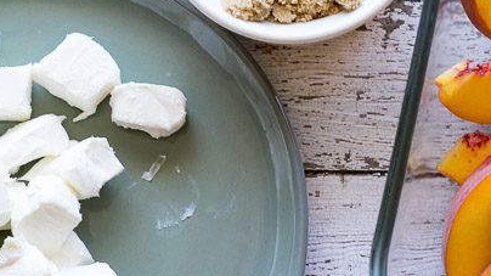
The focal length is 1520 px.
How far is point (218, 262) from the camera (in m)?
0.593
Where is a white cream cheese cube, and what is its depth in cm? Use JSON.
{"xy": [82, 167], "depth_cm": 57.4}
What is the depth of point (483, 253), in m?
0.533
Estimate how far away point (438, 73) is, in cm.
55.6
